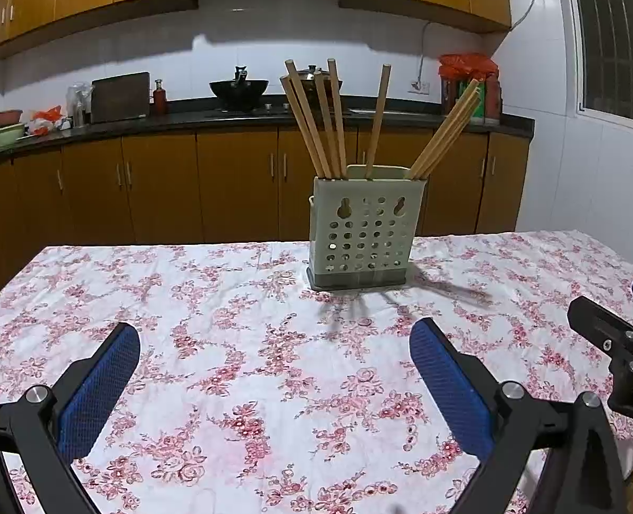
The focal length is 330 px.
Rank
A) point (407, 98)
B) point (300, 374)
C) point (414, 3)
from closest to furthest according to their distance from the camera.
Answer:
1. point (300, 374)
2. point (414, 3)
3. point (407, 98)

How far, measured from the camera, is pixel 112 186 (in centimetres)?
136.2

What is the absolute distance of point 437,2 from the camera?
1.365 m

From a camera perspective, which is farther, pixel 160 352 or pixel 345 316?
pixel 345 316

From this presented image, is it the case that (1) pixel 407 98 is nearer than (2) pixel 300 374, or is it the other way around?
(2) pixel 300 374

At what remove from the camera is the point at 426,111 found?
201.0 centimetres

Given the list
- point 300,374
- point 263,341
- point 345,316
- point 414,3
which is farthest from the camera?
point 414,3

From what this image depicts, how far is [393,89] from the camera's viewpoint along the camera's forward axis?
6.290ft

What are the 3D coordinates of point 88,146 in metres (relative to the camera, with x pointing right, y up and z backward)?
(-1.107, 0.531, -1.246)

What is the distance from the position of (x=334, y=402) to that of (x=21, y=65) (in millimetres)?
2789

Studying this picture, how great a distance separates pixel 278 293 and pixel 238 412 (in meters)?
0.181

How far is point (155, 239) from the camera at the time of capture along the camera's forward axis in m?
1.537

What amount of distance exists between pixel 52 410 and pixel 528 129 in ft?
7.401

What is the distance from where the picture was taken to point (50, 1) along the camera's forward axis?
0.925 meters

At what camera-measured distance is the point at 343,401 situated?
10.20 inches

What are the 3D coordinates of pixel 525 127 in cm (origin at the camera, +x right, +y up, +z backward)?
(136.1, 77.2, -164.7)

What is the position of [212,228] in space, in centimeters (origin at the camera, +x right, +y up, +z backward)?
(-51.8, 13.8, -156.7)

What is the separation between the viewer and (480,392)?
0.247 feet

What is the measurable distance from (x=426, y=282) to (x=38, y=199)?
1907 millimetres

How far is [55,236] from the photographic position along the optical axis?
4.628ft

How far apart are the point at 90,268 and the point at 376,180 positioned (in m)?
0.425

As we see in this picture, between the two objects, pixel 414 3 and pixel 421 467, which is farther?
pixel 414 3

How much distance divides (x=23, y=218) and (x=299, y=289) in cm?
189.9
